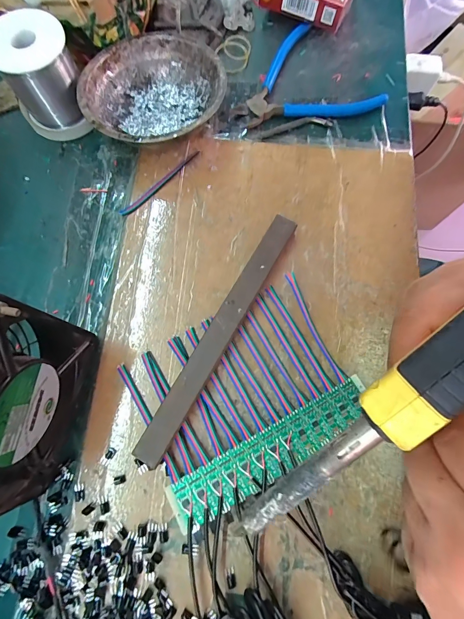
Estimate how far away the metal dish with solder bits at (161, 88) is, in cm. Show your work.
Edge pixels: (76, 88), (226, 88)
Real span ≈ 13.9 cm
Span in the image = 226 − 76 = 150 px
Focal length ≈ 320 px
Distance from the camera = focal length × real span / span in the image = 320 × 13.9 / 150 = 29.7 cm
